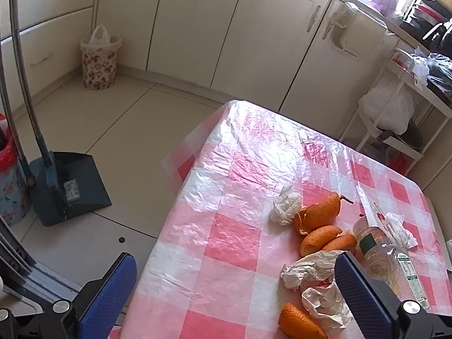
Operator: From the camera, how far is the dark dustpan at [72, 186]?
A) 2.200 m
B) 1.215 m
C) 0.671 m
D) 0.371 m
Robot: C)
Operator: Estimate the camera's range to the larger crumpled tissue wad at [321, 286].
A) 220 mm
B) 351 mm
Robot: A)
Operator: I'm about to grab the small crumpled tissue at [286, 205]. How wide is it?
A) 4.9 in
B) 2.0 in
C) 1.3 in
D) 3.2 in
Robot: C)
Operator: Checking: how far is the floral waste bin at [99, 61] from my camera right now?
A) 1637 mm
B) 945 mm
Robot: B)
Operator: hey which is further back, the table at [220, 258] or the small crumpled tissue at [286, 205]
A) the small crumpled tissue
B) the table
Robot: A)
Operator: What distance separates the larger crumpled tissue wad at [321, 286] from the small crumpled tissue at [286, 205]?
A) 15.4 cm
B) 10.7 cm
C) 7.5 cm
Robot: B)
